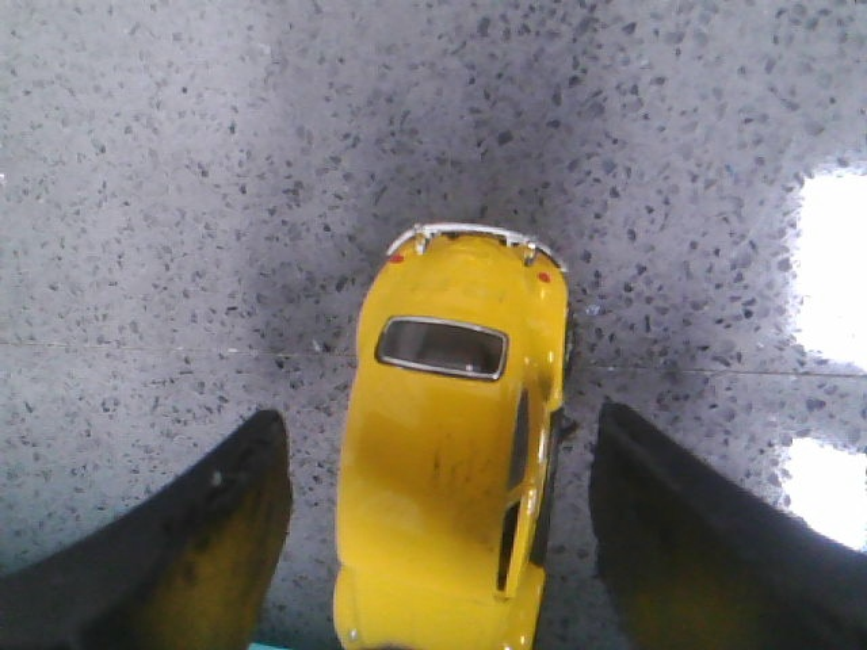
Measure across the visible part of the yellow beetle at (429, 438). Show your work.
Actual size ≈ 4.4 cm
Endpoints: (346, 430), (554, 451)
Apparent size = √((554 - 346)² + (451 - 430)²) = 209 px
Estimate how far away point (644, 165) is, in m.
0.14
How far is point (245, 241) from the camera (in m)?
0.17
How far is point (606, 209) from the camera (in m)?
0.15
